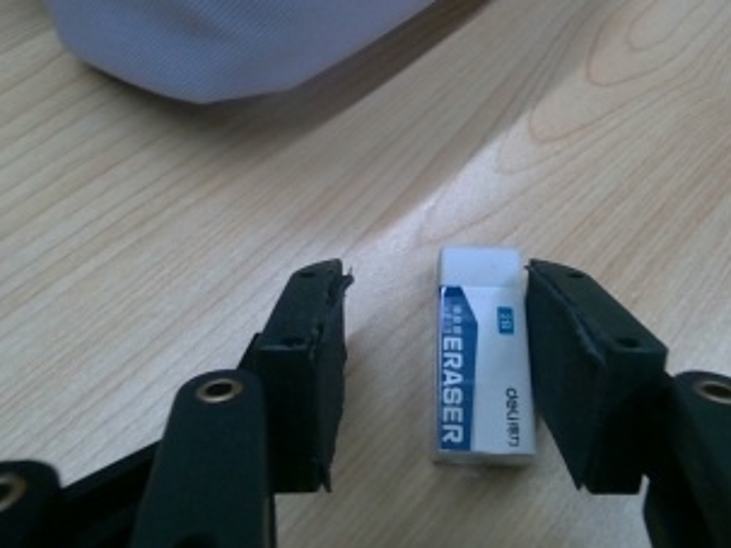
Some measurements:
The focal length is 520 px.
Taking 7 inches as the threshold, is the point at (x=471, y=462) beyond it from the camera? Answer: no
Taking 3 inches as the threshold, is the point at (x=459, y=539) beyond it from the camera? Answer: yes
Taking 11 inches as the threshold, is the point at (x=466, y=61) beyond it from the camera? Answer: no
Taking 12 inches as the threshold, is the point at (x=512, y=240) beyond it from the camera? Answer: no
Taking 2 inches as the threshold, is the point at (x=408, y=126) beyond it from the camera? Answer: yes
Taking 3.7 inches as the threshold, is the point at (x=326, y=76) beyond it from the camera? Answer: yes
